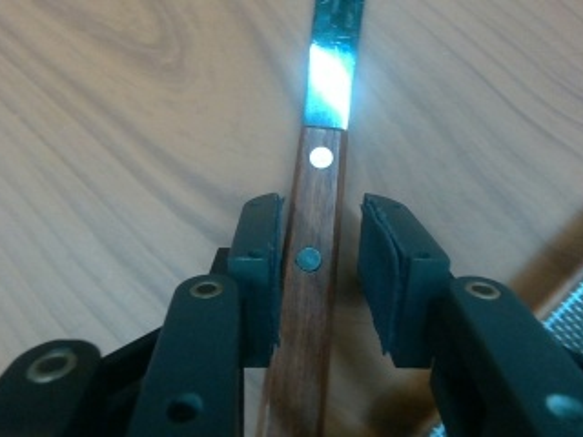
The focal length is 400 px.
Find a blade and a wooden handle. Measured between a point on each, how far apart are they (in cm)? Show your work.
Blade: at (323, 115), depth ≈ 9.6 cm
Wooden handle: at (296, 377), depth ≈ 8.3 cm
Offset in the image plane ≈ 5.9 cm
Depth offset = 9.6 − 8.3 = 1.3 cm
Distance = √(offset in the image plane² + depth offset²) = √(5.9² + 1.3²) = 6.0 cm
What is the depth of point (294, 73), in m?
0.119
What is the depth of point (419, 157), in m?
0.113
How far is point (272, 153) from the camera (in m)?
0.116
